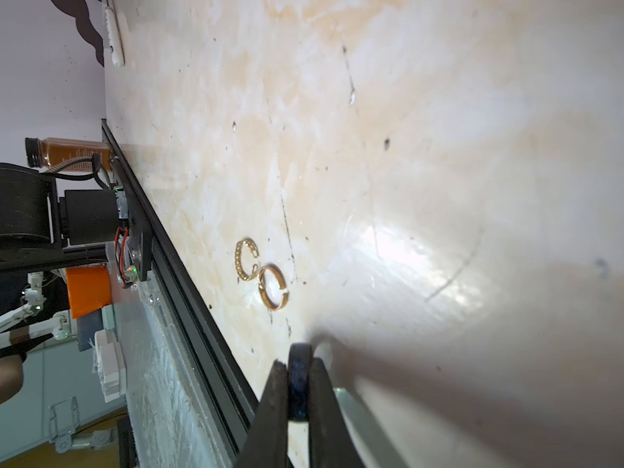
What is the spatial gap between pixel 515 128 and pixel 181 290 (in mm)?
238

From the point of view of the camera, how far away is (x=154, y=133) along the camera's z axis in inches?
9.56

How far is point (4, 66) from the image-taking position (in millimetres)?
401

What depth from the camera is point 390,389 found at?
0.269 feet

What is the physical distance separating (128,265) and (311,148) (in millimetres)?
317

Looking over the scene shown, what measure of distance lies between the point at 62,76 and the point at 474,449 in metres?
0.708

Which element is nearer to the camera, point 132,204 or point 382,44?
point 382,44

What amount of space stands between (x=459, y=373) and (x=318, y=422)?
3.7 cm

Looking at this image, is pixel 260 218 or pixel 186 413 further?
pixel 186 413

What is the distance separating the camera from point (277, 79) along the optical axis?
4.12 inches

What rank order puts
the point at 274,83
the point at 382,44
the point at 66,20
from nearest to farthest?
the point at 382,44 < the point at 274,83 < the point at 66,20

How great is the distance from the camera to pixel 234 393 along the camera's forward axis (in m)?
0.163

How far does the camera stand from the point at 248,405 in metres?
0.146

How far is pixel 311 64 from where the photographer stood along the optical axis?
9.1 centimetres

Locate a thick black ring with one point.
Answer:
(298, 384)

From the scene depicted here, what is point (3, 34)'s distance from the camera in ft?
1.264

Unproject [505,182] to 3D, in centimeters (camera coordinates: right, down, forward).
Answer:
(4.0, -1.0, 5.6)

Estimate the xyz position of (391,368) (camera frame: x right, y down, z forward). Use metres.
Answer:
(0.024, 0.037, 0.081)
